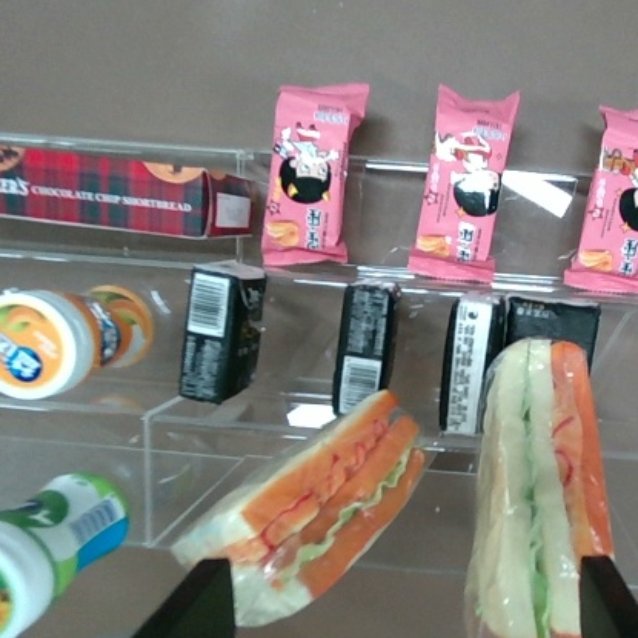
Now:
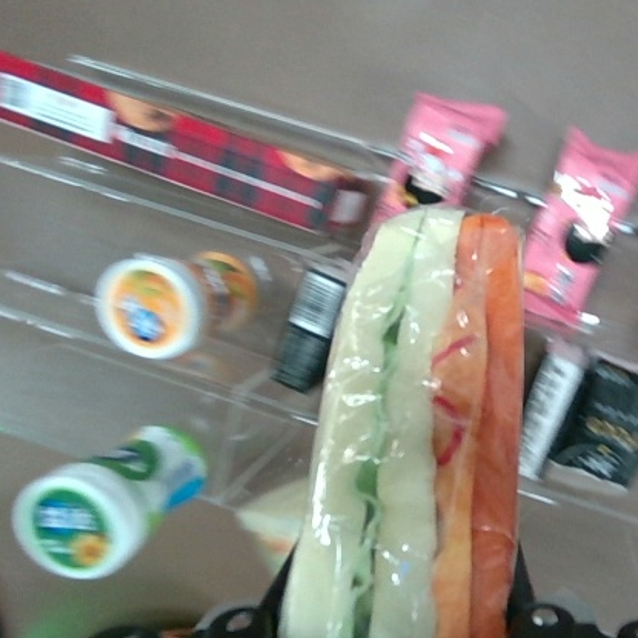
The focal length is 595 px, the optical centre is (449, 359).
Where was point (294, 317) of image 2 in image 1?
[190, 325]
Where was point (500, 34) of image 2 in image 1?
[352, 18]
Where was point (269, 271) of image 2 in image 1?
[167, 300]
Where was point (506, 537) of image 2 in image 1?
moved
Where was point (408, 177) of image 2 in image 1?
[287, 169]
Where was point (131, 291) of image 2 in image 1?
[1, 330]
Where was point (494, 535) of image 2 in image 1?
moved
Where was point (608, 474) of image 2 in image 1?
hidden
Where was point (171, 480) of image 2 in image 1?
[80, 524]
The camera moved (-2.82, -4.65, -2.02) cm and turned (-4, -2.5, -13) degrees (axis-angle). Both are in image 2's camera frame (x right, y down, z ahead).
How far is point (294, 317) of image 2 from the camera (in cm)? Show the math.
In image 1: (190, 325)
Lens distortion: small
Without the rotation = (190, 325) rotated by (4, 2.5, 13) degrees = (237, 230)
Disparity in y = 230 - 317 = -87 px
Pixels from centre = 230 - 359 = -129 px
Depth = (focal length · move down - pixels from centre · move ahead) / disparity = (595 · (-4.65) - (-129) · (-2.02)) / (-87) = (-2766.75 - 260.58) / (-87) = -3027.33 / (-87) = 34.8 cm
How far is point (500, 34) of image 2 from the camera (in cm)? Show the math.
In image 1: (352, 18)
Lens distortion: small
Without the rotation = (352, 18) rotated by (4, 2.5, 13) degrees = (462, -49)
Disparity in y = -49 - 34 = -83 px
Pixels from centre = -49 - 359 = -408 px
Depth = (focal length · move down - pixels from centre · move ahead) / disparity = (595 · (-4.65) - (-408) · (-2.02)) / (-83) = (-2766.75 - 824.16) / (-83) = -3590.91 / (-83) = 43.3 cm
